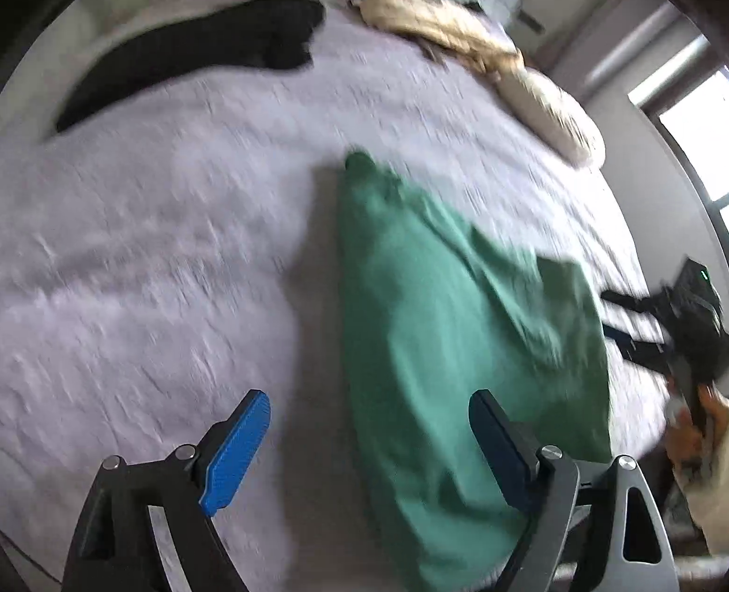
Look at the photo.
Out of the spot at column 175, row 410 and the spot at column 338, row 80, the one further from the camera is the spot at column 338, row 80.
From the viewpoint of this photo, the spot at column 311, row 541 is 15.4 cm away.
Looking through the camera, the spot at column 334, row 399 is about 20.3 cm away.
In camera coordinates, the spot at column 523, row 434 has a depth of 7.3 cm.
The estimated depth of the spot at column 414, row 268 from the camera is 21.2 cm.
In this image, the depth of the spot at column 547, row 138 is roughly 51.7 cm.
